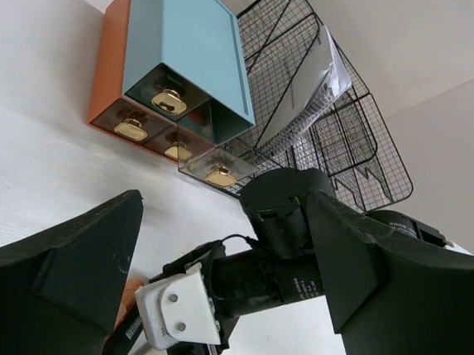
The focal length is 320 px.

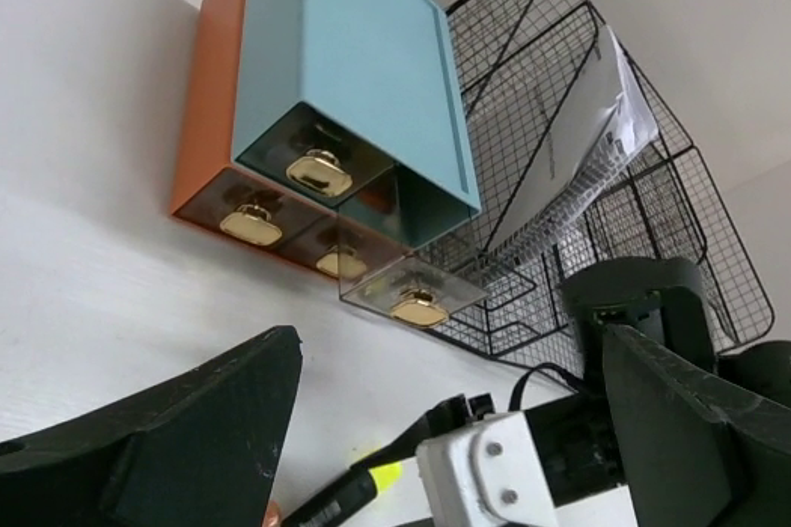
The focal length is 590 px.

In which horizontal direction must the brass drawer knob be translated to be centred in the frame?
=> right
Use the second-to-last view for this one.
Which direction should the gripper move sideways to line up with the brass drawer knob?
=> left
